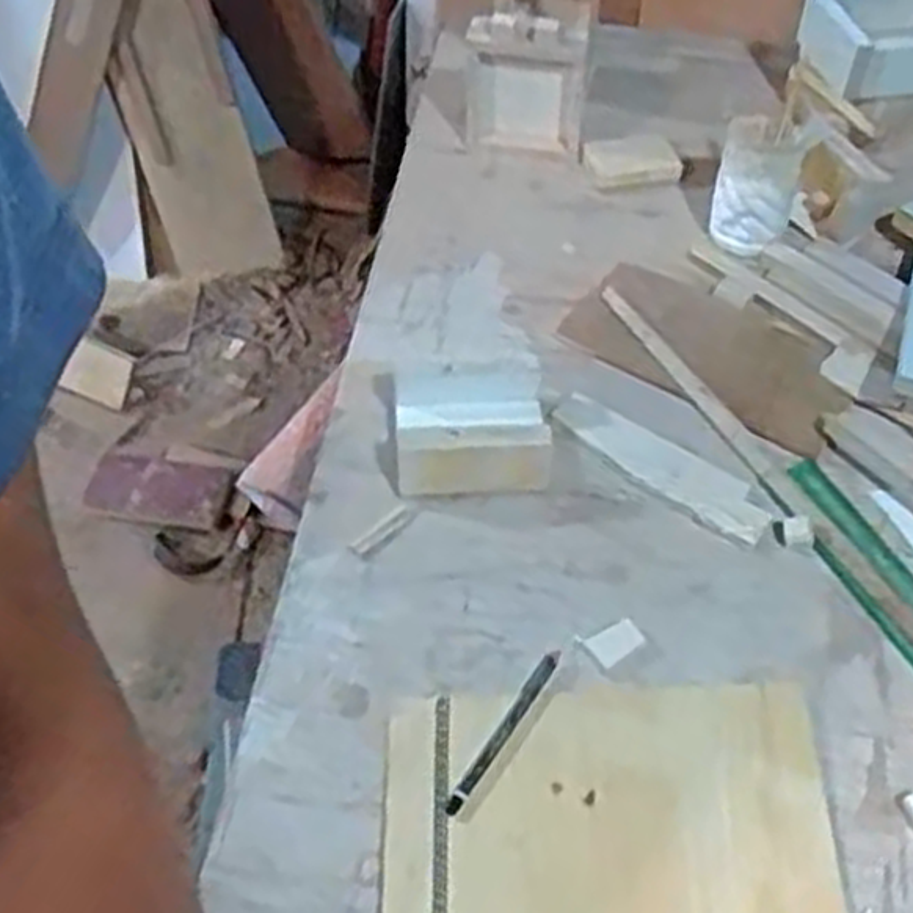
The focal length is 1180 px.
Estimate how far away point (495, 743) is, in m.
0.686
